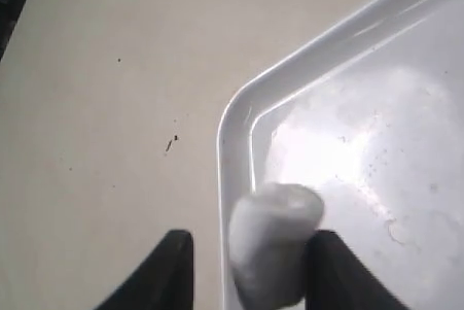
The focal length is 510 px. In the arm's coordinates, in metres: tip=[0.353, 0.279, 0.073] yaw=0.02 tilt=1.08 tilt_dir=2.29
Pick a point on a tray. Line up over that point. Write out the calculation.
Tray: pixel (430, 113)
Spot straight below the gripper: (436, 289)
Offset right in the picture ~ 0.004 m
Offset up in the picture ~ 0.063 m
Picture right, in the arm's axes = (cos(yaw), sin(yaw)) = (cos(0.02), sin(0.02)) = (1.000, 0.020)
Picture up, in the arm's axes = (-sin(yaw), cos(yaw)) = (-0.020, 1.000)
Move = offset right * picture right + offset up * picture up = 0.004 * (1.000, 0.020) + 0.063 * (-0.020, 1.000) = (0.003, 0.063) m
Target = tip + move = (0.353, 0.279) + (0.003, 0.063) = (0.356, 0.342) m
Distance to move = sqrt(0.003**2 + 0.063**2) = 0.063 m
Lined up before the move (within 0.02 m)? 0.063 >= 0.02, so no
